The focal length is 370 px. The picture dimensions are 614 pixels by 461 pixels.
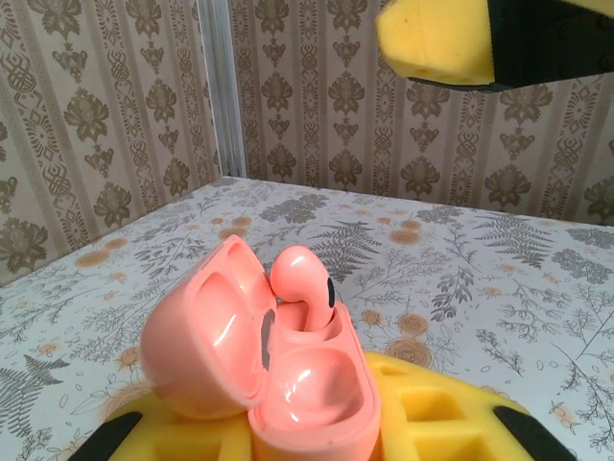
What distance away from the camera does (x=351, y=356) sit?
2.97 inches

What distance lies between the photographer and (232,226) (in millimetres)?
555

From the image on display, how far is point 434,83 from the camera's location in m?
0.170

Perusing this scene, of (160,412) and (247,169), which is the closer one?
(160,412)

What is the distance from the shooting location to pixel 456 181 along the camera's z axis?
63.9 cm

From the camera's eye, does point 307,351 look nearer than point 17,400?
Yes

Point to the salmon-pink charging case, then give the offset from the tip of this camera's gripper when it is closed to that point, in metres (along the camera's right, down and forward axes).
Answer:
[288, 384], offset (-0.006, -0.005, -0.022)

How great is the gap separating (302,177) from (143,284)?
42.7cm

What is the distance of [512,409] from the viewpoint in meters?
0.063

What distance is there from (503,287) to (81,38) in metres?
0.618

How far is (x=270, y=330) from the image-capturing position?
0.086 m

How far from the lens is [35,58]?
1.499 feet

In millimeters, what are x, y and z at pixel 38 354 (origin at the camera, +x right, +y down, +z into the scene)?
(-242, 110, 330)

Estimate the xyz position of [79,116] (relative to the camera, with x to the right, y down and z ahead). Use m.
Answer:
(-0.323, -0.160, 0.517)

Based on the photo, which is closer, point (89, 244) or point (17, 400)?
point (17, 400)

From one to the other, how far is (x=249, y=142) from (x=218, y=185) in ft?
0.447

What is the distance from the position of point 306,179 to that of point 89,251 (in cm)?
41.9

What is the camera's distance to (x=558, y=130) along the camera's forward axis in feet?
1.777
